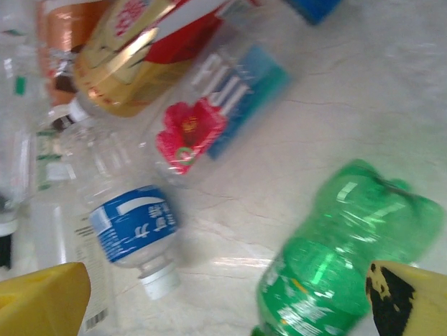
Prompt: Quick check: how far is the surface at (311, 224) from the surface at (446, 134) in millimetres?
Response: 94

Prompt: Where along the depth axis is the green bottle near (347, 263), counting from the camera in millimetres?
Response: 145

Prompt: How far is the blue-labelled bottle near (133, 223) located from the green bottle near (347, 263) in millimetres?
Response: 154

